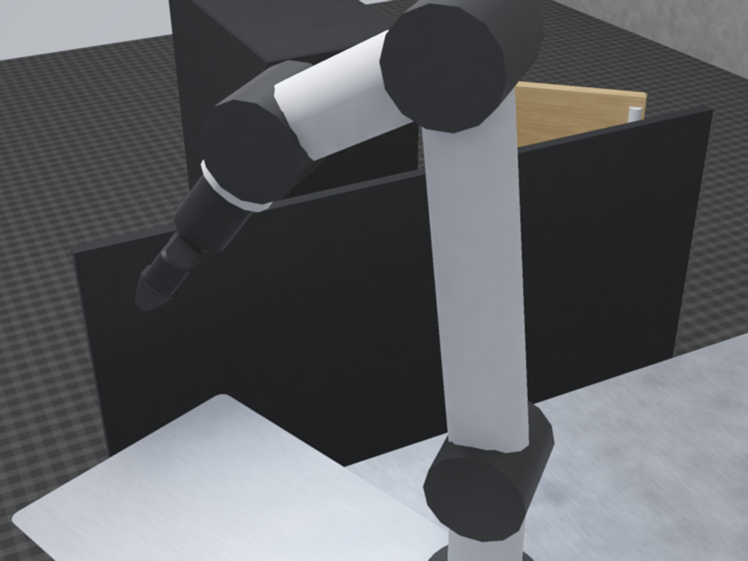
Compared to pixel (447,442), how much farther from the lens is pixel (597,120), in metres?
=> 1.40 m
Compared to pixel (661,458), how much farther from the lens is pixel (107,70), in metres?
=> 3.68 m
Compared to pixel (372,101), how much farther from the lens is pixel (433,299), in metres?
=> 0.87 m
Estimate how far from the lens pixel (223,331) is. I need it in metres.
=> 1.59 m
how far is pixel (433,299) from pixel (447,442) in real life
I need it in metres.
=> 0.73 m
